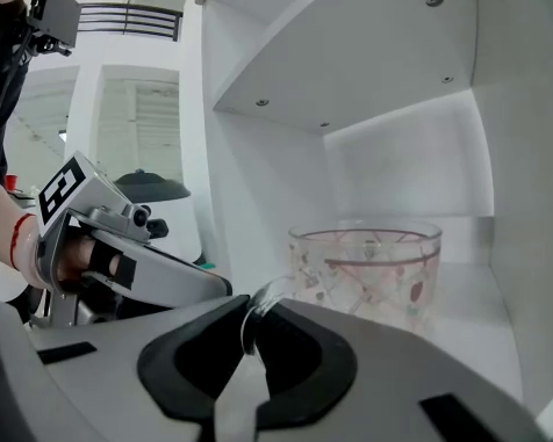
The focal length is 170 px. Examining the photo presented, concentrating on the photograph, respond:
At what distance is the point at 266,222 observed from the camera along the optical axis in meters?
0.229

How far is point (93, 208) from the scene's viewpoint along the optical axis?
3.81 inches

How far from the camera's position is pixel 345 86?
16.1 cm

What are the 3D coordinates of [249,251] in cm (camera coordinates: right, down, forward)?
(-3.3, 3.7, 21.3)

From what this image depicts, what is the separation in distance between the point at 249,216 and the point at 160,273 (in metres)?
0.128

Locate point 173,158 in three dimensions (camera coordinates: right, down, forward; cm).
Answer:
(-252.0, -155.7, 373.8)

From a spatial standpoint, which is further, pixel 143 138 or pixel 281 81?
pixel 143 138

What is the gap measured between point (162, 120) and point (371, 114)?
121.32 inches

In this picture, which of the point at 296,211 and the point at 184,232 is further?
the point at 184,232

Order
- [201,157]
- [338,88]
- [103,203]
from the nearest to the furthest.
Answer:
1. [103,203]
2. [338,88]
3. [201,157]

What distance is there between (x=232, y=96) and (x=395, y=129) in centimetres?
25.7

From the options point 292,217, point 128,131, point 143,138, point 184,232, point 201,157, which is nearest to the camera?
point 292,217

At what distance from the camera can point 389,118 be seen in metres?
0.246

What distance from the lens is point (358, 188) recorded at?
0.315 m

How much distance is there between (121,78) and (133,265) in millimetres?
2265

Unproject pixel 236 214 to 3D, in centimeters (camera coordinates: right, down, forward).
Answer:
(-4.6, -0.8, 19.9)

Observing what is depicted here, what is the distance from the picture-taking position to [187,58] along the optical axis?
106.4 cm

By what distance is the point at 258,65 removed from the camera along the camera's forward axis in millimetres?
118

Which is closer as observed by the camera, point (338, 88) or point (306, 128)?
point (338, 88)

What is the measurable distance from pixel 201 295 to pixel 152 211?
65.8 centimetres

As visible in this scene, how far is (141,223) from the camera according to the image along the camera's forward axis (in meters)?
0.150

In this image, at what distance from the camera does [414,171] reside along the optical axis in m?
0.237

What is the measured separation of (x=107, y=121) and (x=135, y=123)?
444 mm
